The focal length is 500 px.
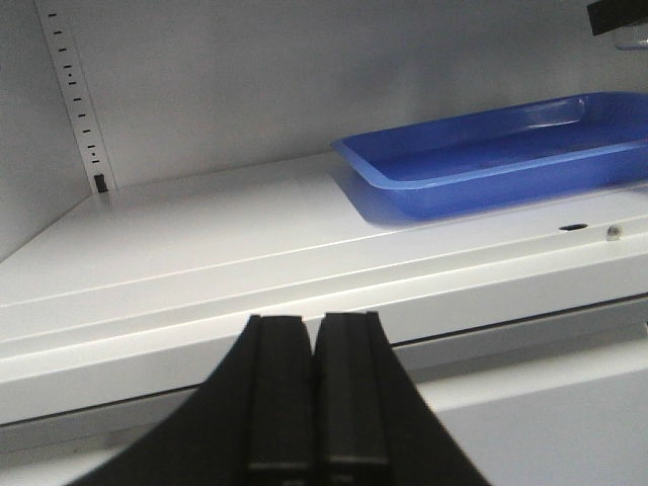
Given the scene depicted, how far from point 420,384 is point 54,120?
1.639 feet

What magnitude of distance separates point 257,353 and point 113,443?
0.700ft

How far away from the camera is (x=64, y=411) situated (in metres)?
0.251

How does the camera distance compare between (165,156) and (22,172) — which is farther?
(165,156)

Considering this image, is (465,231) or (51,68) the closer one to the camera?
(465,231)

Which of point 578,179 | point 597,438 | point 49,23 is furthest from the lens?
point 49,23

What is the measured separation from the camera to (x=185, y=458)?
0.219 feet

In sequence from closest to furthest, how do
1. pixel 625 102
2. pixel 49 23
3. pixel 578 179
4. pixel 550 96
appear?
pixel 578 179
pixel 625 102
pixel 49 23
pixel 550 96

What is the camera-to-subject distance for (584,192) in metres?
0.340

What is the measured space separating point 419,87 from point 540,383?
18.60 inches

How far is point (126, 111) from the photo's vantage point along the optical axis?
2.042 feet

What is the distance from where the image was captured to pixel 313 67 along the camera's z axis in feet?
2.091

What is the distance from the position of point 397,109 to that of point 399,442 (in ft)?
2.061

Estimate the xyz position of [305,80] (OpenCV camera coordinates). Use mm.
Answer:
(-10, -179, 640)

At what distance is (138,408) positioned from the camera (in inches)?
9.88

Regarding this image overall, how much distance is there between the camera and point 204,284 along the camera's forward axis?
0.297 m

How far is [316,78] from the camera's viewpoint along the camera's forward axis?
2.104 ft

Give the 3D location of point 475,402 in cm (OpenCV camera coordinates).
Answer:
(8.6, 9.7, 26.8)

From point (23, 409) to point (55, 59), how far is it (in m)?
0.477

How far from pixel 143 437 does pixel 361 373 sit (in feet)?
0.124

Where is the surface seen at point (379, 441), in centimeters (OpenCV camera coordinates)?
(1.0, 3.2, 7.3)

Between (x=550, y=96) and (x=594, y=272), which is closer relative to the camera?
(x=594, y=272)

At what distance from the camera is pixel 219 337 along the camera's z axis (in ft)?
0.808
